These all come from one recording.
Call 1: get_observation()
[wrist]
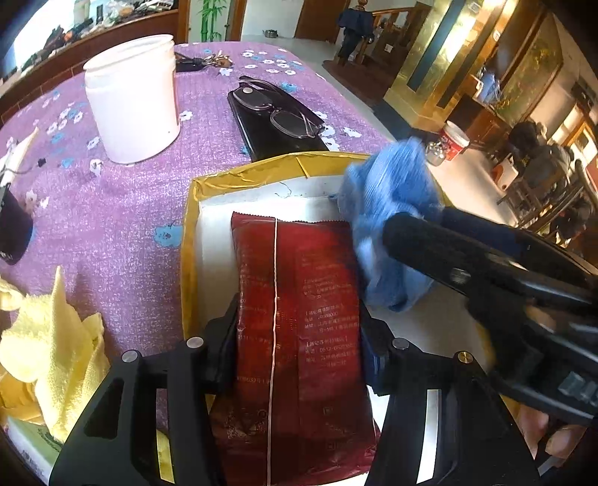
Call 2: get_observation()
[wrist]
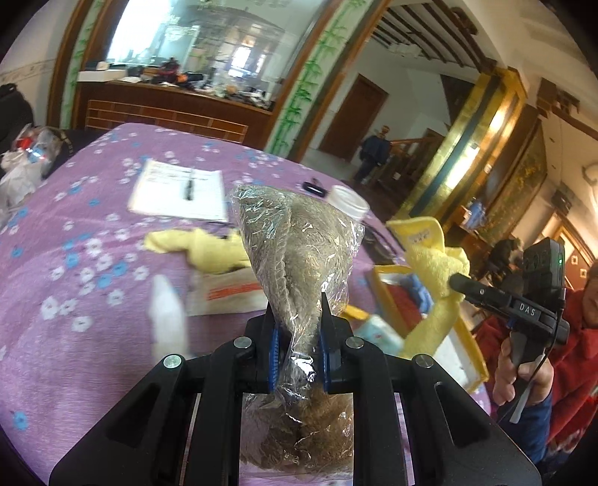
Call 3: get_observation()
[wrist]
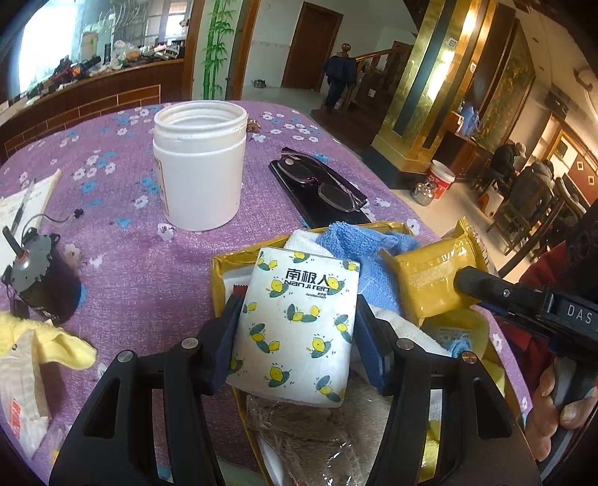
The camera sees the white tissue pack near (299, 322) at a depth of 0.097 metres.
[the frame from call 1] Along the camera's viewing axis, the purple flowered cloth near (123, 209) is 0.143 metres out.
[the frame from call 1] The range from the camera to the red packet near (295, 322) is 0.095 metres.
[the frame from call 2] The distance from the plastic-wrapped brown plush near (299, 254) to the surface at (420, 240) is 0.193 metres.
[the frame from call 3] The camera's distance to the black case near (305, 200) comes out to 0.270 metres.
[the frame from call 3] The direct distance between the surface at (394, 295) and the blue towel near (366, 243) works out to 0.044 metres.
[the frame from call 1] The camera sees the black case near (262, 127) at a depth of 0.213 metres.
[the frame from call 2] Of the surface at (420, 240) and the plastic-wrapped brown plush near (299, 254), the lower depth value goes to the plastic-wrapped brown plush near (299, 254).
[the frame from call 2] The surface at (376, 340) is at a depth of 0.248 metres.
